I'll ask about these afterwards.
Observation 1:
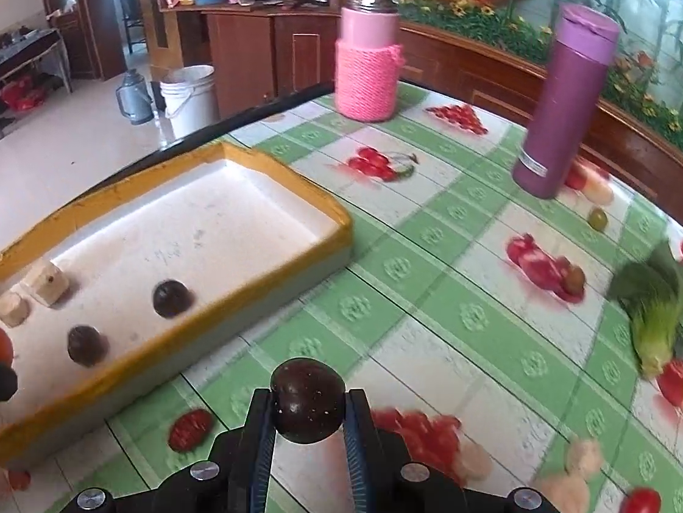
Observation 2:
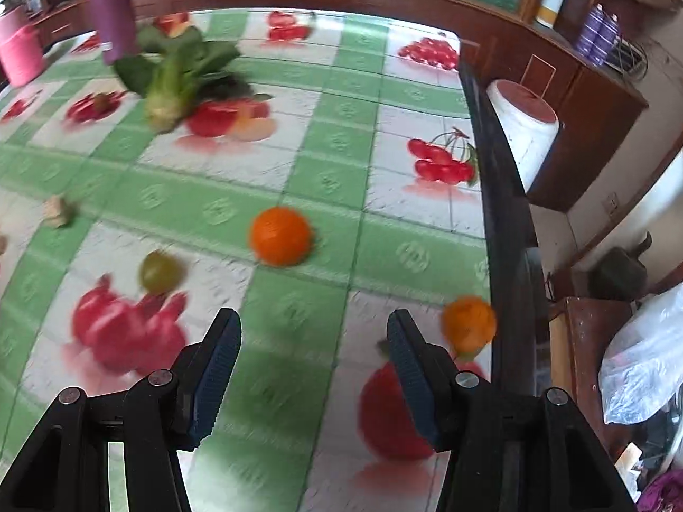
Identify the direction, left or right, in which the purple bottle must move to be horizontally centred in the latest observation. Right.
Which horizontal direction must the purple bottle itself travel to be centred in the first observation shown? Left.
